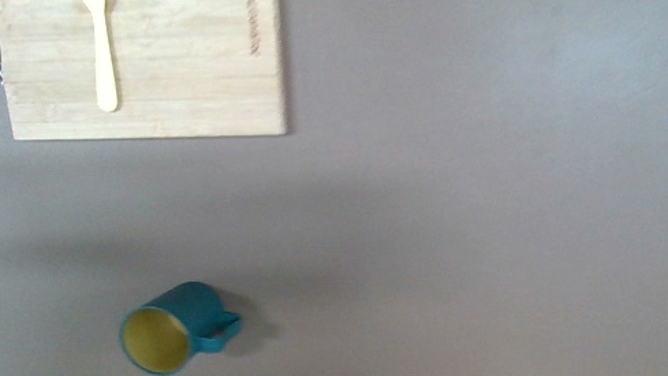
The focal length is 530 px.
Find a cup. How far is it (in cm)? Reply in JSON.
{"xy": [181, 324], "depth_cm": 56.2}
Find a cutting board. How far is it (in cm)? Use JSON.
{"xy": [196, 32], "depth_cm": 57.5}
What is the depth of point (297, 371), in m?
0.675
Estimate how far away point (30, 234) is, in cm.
67.2
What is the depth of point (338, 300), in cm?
64.5
